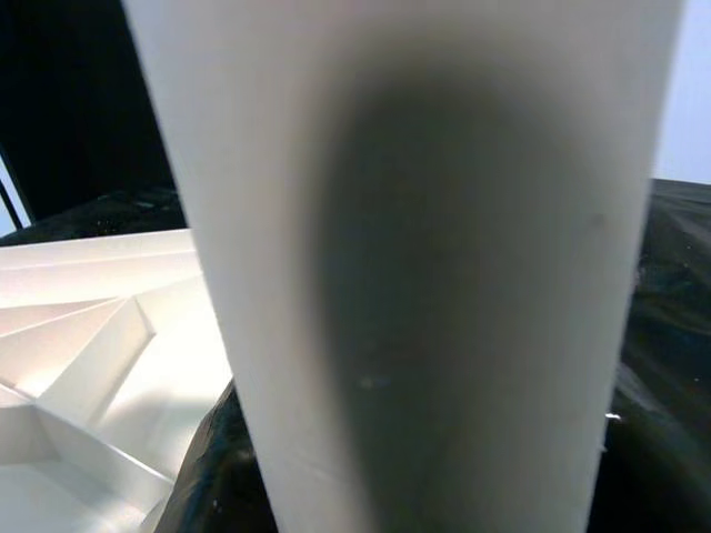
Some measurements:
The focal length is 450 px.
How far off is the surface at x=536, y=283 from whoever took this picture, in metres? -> It's 0.049 m away.
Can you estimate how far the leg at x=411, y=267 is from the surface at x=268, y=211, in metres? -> About 0.017 m, straight-line.
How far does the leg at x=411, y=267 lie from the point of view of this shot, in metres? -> About 0.047 m.
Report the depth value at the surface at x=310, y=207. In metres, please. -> 0.047 m, roughly.
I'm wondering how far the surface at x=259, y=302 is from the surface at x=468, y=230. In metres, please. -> ~0.026 m
